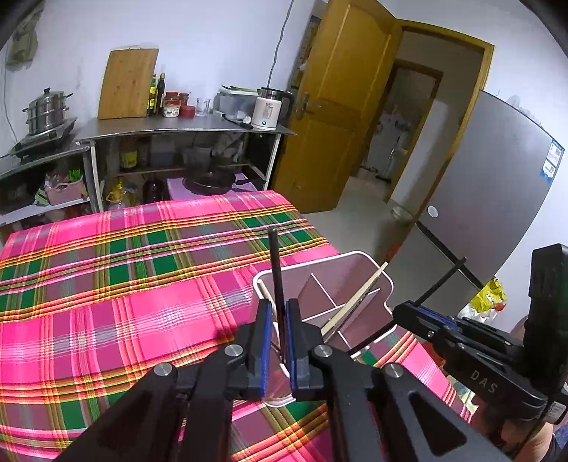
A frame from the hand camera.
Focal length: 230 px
Query: Quick one: how much further out is the spot at pixel (359, 225) than the spot at pixel (292, 107)?
[a] 96.4 cm
[b] 200.7 cm
Result: [a] 96.4 cm
Query: Is the spot at pixel (365, 362) more in the foreground than the spot at pixel (211, 120)?
[a] No
[b] Yes
Result: [b] Yes
Query: If I'm looking through this camera, how far away is the spot at pixel (133, 141)?
[a] 280.6 cm
[b] 65.8 cm
[c] 106.7 cm
[d] 173.0 cm
Result: [c] 106.7 cm
Query: How far off is the spot at pixel (330, 266) from whoever took this picture?
[a] 61.9 cm
[b] 39.1 cm
[c] 24.7 cm
[d] 15.6 cm
Result: [c] 24.7 cm
Query: Please tell me the depth of the spot at pixel (365, 321) as seen from the camera.
[a] 17.5 cm
[b] 39.4 cm
[c] 26.2 cm
[d] 11.6 cm
Result: [c] 26.2 cm
